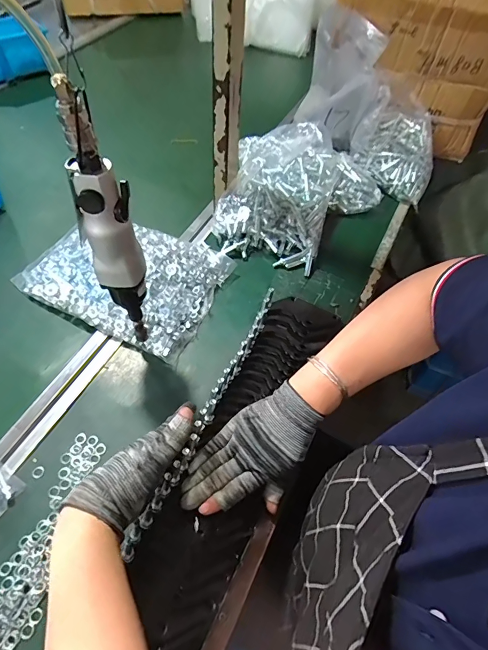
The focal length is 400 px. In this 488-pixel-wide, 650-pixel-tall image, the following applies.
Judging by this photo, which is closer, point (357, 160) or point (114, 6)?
point (357, 160)

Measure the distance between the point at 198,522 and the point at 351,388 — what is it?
0.219 metres

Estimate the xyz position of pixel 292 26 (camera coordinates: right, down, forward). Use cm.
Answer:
(13.0, -79.5, 105.8)

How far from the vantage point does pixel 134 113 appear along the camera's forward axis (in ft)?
3.139

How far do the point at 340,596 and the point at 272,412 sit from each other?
22.3 cm

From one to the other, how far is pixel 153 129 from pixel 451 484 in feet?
3.069

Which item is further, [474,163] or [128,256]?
[474,163]

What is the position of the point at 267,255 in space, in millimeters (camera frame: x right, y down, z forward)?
(40, -116, 664)

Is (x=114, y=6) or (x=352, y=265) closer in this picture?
(x=352, y=265)

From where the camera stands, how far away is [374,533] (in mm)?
251

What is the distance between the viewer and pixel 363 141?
2.492 ft

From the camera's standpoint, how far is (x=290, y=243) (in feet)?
2.170

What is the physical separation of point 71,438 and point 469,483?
1.375 feet

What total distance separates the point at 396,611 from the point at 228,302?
46.0 centimetres

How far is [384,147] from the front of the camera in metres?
0.763

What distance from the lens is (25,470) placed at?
17.72 inches

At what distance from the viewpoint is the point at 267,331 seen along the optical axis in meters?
0.558

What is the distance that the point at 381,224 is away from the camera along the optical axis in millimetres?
749

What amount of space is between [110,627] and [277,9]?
1.302 m

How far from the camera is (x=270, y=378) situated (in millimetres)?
513

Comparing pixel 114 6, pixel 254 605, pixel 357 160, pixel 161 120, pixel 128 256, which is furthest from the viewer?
pixel 114 6

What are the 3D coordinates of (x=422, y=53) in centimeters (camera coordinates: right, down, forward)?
(32.3, -49.2, 71.7)

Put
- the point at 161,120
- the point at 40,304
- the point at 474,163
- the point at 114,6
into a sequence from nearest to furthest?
the point at 40,304 → the point at 161,120 → the point at 474,163 → the point at 114,6
